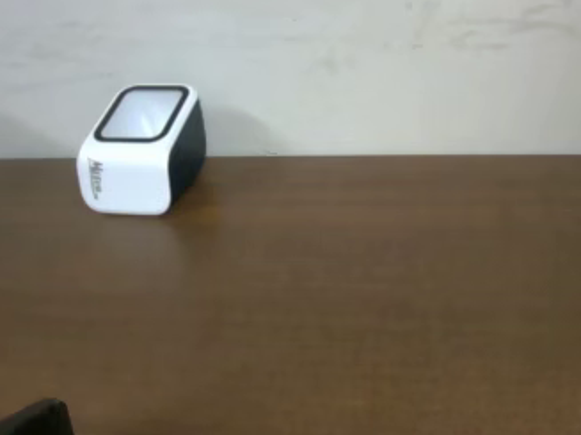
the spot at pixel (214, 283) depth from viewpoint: 444 millimetres.
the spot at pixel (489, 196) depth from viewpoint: 523 millimetres.
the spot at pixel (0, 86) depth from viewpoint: 681 millimetres.
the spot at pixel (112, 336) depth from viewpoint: 401 millimetres.
